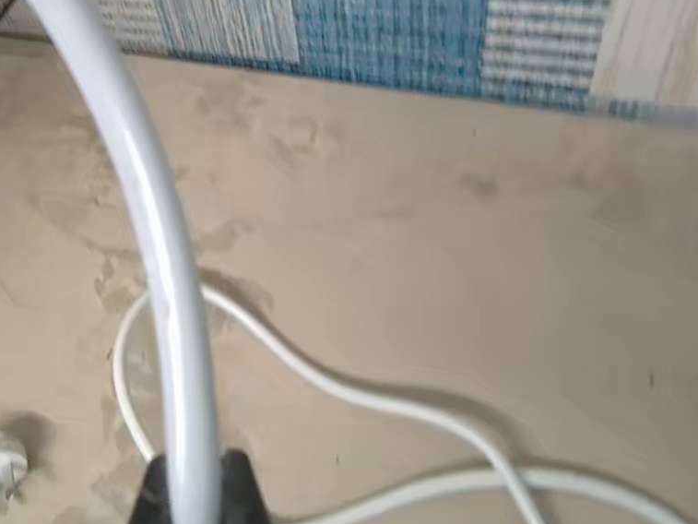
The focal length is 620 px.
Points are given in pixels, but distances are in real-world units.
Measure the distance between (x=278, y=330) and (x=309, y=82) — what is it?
20.1cm

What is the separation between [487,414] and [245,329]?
138 mm

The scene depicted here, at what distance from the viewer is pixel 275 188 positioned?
0.444 meters

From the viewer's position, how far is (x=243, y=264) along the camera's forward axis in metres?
0.417

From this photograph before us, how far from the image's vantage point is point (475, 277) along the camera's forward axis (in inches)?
15.85

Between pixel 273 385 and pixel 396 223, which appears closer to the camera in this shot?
pixel 273 385

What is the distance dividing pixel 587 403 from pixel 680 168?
0.156 m

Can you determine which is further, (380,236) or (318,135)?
(318,135)

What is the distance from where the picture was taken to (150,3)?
0.508 metres

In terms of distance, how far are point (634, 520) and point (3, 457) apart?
0.313 metres

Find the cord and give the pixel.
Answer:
(86,20)

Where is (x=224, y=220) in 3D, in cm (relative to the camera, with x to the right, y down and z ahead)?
(-8.8, -2.7, 43.4)

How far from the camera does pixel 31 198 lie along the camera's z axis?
458 millimetres

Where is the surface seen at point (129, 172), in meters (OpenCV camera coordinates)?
(-0.028, -0.010, 0.075)

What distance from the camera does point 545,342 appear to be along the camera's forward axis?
0.382m

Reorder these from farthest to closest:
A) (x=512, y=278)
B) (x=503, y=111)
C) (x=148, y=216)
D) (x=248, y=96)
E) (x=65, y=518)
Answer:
(x=248, y=96) > (x=503, y=111) > (x=512, y=278) > (x=65, y=518) > (x=148, y=216)

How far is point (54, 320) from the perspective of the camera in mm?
403

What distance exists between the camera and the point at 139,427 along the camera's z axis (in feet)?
1.184
